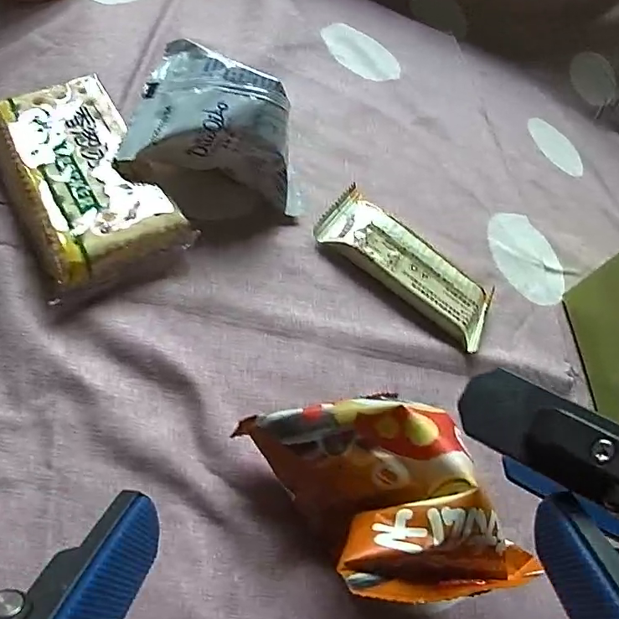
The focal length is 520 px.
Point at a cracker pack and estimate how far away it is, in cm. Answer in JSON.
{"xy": [83, 180], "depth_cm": 17.0}
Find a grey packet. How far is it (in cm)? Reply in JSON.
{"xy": [217, 138], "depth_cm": 19.0}
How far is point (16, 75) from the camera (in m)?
0.187
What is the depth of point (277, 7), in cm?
30.2
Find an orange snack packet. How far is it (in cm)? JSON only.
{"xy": [393, 490], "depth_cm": 14.6}
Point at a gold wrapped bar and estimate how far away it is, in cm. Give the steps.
Pixel: (405, 268)
Endpoints: (327, 209), (483, 331)
Span in pixels = √((483 − 327)² + (331 − 209)²) = 198 px
Physical span ≈ 9.6 cm
Distance from the camera = focal length × physical span ÷ span in pixels = 520 × 9.6 ÷ 198 = 25.2 cm
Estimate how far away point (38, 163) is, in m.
0.163
